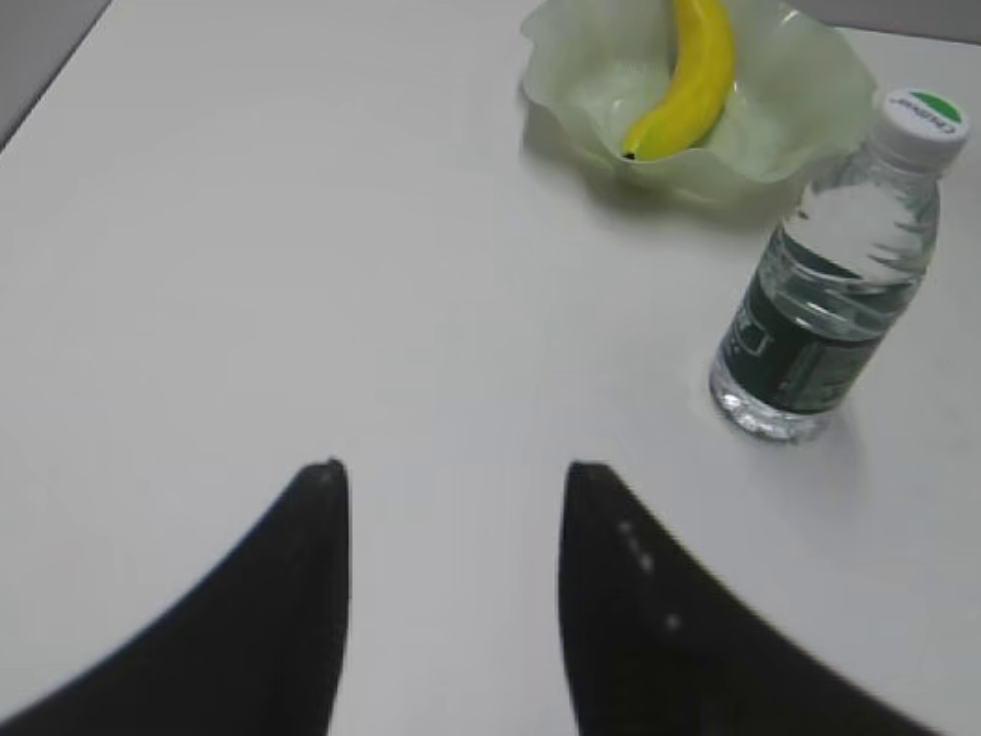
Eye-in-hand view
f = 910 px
Before I pick it up, is the bottle at (824, 299) wider than 0.08 meters? Answer: No.
camera to the bottle at (824, 299) distance pls
In meters, please. Tell me briefly. Answer: 0.366 meters from the camera.
